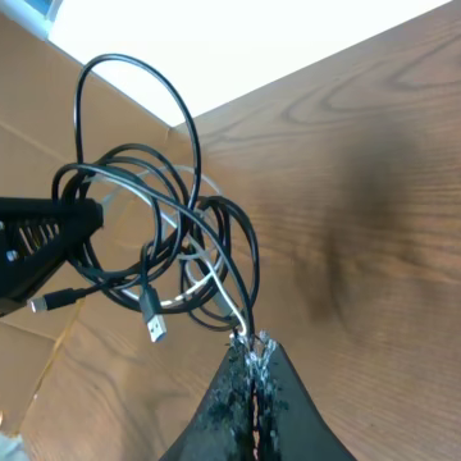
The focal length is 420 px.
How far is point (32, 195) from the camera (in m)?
0.919
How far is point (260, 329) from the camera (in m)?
0.465
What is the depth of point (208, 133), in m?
0.881
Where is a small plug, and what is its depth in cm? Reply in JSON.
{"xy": [149, 299], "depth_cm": 26.4}
